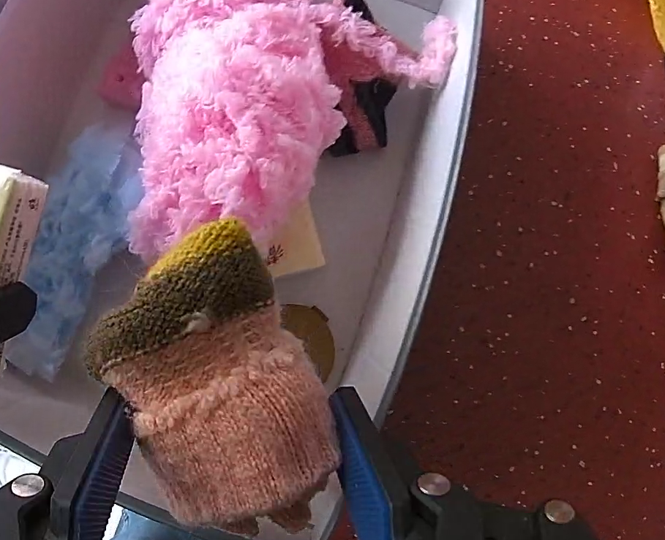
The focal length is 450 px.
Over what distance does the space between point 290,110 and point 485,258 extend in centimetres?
13.0

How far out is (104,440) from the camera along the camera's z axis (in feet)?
0.25

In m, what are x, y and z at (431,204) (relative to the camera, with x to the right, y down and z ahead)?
(0.032, -0.020, 0.139)

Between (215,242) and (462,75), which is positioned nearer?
(215,242)

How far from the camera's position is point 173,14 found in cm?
14.6

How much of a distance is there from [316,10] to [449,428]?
19.8cm

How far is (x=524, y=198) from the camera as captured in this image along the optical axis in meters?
0.22

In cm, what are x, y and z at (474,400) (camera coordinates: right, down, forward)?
(7.4, 6.4, 21.5)

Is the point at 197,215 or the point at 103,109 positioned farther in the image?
the point at 103,109

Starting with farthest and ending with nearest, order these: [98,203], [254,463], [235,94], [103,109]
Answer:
[103,109] > [98,203] > [235,94] > [254,463]

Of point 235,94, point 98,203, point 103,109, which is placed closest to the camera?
point 235,94

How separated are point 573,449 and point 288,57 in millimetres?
242

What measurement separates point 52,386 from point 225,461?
0.14 meters

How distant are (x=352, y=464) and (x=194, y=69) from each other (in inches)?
4.96

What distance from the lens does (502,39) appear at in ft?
0.76

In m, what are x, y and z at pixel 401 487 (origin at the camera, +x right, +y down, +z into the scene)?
(0.015, 0.039, 0.076)

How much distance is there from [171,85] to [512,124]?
179 millimetres

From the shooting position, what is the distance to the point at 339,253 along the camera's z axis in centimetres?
21.1

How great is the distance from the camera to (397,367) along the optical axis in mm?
123

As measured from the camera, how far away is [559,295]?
22.1 centimetres

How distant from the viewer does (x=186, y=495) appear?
0.277 feet

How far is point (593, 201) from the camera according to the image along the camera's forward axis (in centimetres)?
22.6

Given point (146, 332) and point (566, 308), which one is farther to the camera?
point (566, 308)
